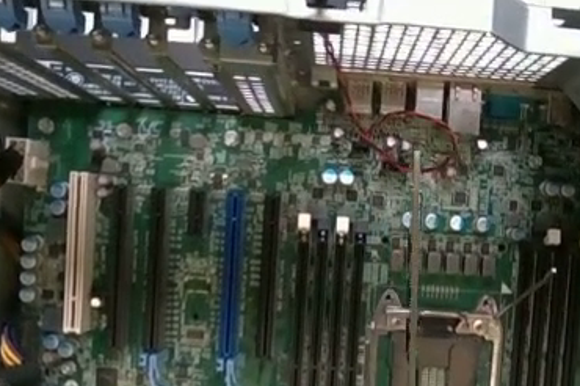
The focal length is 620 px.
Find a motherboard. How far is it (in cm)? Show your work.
Pixel: (221, 292)
Opposite edges: (41, 342), (577, 329)
Span in the image = sqrt((577 - 41)**2 + (342 - 329)**2) = 536 px
Physical span ~ 29.9 cm
Distance = focal length * physical span / span in the image = 620 * 29.9 / 536 = 34.6 cm
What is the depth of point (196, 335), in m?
0.343
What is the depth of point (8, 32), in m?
0.224
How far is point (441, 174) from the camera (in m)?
0.344
